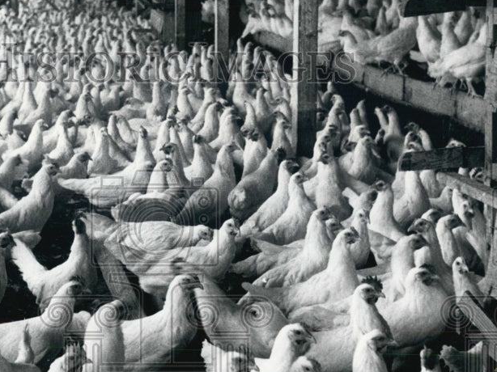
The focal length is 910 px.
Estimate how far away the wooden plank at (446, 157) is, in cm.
399.4
